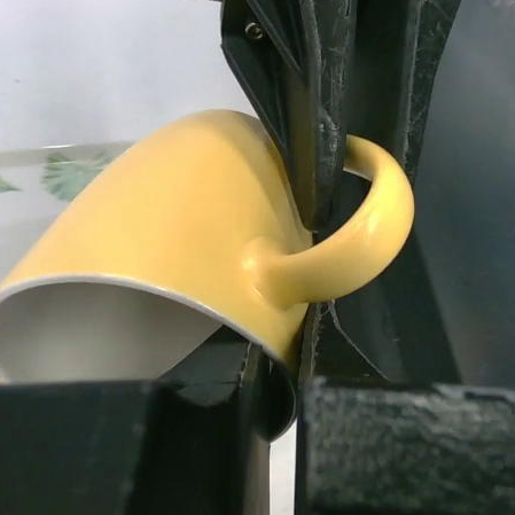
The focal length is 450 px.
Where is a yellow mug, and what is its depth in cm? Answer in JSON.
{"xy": [184, 244], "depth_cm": 9.6}
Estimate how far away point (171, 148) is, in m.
0.126
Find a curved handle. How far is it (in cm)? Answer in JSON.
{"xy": [324, 273], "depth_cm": 9.3}
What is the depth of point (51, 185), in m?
0.460
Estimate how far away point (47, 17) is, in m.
0.532
